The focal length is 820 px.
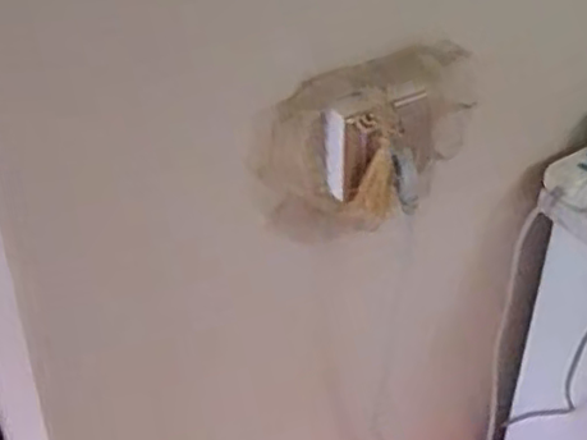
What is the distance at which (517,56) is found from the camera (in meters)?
0.72

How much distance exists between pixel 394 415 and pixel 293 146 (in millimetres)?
514

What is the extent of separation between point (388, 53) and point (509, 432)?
0.61 m

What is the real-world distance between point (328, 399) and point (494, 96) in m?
0.44

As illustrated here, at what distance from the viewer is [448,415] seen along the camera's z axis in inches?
42.15

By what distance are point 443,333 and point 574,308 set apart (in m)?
0.16

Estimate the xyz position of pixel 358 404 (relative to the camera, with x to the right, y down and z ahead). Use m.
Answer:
(0.082, 0.221, 1.028)

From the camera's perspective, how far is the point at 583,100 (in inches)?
32.69

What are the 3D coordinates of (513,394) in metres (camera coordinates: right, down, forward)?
(0.287, 0.225, 1.073)

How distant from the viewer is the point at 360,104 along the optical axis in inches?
24.93

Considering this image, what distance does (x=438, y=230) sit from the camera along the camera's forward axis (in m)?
0.87

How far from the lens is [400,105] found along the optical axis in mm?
639

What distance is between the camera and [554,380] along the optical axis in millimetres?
1025

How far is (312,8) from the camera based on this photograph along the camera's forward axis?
650 mm

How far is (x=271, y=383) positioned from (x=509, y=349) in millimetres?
307

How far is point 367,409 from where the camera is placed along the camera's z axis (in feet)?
3.40

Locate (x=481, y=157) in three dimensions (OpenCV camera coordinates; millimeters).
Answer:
(190, -62, 813)
